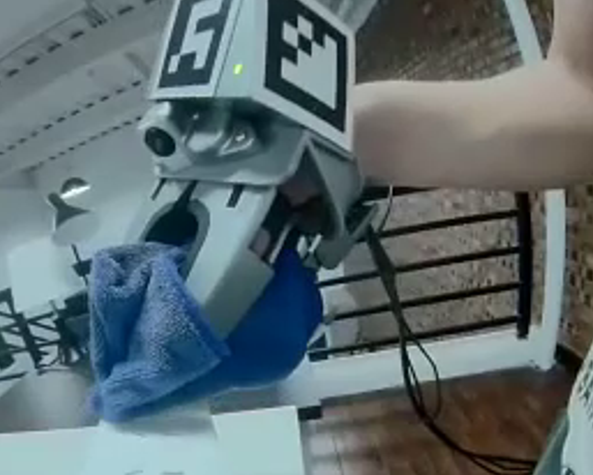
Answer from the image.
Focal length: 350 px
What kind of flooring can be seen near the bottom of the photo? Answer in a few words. Brown wooden floor
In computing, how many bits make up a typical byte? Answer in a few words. Eight bits
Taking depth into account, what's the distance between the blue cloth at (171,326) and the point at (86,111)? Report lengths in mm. 5468 mm
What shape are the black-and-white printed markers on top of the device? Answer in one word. Square
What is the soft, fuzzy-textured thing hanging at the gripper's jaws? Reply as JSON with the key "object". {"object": "cloth"}
